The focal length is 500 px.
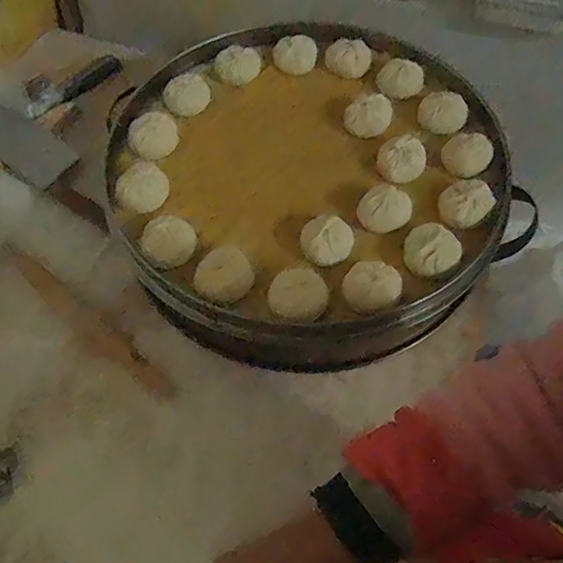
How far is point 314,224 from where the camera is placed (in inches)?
21.35

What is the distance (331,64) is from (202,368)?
48.2 cm

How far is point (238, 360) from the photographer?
0.59 m

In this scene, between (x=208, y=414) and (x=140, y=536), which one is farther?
(x=208, y=414)

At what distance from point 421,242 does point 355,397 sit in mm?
192

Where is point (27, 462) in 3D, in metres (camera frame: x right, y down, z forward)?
(-0.266, 0.190, 0.520)

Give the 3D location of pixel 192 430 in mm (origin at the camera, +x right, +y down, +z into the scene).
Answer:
(-103, 172, 573)

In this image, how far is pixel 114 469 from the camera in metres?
0.54

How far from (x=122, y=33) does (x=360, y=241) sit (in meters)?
0.69

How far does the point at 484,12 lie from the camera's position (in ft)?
2.75

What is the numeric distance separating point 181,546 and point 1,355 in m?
0.28

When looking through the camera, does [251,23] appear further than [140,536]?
Yes

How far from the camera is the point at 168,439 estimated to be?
22.25 inches

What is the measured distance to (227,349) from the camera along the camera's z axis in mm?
596

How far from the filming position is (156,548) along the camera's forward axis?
518 mm

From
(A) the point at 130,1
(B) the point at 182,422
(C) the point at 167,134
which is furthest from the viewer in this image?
(A) the point at 130,1

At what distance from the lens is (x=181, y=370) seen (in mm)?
590

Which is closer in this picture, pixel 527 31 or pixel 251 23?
pixel 527 31

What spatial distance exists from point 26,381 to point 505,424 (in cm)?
48.2

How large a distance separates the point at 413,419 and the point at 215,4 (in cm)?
88.1

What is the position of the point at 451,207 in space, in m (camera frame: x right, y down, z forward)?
(0.195, -0.085, 0.566)

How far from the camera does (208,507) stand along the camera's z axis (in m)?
0.54

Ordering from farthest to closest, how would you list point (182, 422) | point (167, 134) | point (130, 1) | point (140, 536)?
point (130, 1)
point (167, 134)
point (182, 422)
point (140, 536)
